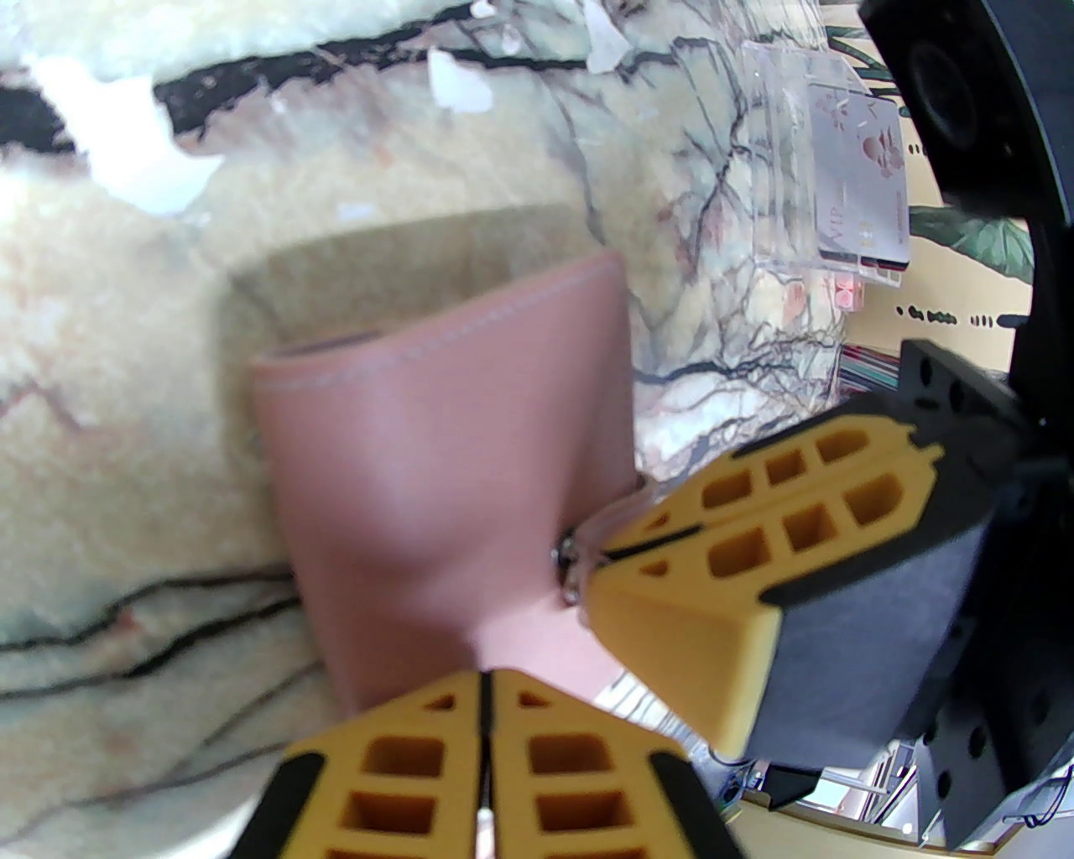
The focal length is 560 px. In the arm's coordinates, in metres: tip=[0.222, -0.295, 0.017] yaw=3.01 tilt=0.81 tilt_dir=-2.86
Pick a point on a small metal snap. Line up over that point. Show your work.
Small metal snap: at (569, 572)
Where the gripper would land: (415, 646)
Error right in the image ≈ 0.025 m
Error up in the image ≈ 0.013 m
Image right, in the arm's axes = (cos(yaw), sin(yaw)) = (cos(3.01), sin(3.01)) = (-0.991, 0.131)
Image up, in the arm's axes = (-sin(yaw), cos(yaw)) = (-0.131, -0.991)
Move = error right × image right + error up × image up = 0.025 × (-0.991, 0.131) + 0.013 × (-0.131, -0.991) = (-0.026, -0.010) m
New position = tip + move = (0.222, -0.295) + (-0.026, -0.010) = (0.196, -0.305) m
Distance to move = √((-0.026)² + (-0.010)²) = 0.028 m
Lined up to begin with (within 0.02 m)? 0.028 ≥ 0.02, so no
